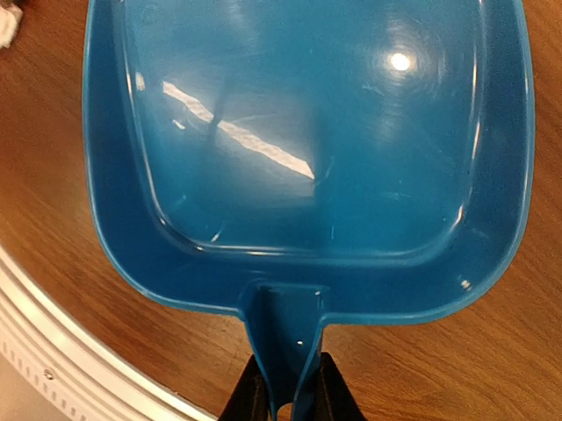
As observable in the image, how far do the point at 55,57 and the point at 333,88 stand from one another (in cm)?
16.5

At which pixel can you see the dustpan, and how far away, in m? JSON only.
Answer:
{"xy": [307, 132], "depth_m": 0.095}

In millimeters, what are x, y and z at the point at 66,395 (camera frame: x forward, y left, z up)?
(167, 183, -156)

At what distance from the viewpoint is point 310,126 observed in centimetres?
9.4

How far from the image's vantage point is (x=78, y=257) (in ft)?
0.470

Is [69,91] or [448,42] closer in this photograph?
[448,42]

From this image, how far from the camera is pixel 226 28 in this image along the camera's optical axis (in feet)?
0.304

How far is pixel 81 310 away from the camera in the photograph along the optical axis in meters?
0.150

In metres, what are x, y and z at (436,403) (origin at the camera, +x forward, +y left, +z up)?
(0.140, -0.094, -0.120)

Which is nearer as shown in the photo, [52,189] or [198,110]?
[198,110]

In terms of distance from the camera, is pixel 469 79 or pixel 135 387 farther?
pixel 135 387

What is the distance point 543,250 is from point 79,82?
0.274 m

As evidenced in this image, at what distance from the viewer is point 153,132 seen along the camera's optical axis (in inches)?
3.76

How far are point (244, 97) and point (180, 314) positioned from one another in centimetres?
11.1

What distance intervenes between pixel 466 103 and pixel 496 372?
0.162 metres

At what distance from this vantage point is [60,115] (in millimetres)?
131

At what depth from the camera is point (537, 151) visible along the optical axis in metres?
0.113

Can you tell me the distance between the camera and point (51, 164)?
0.136 metres
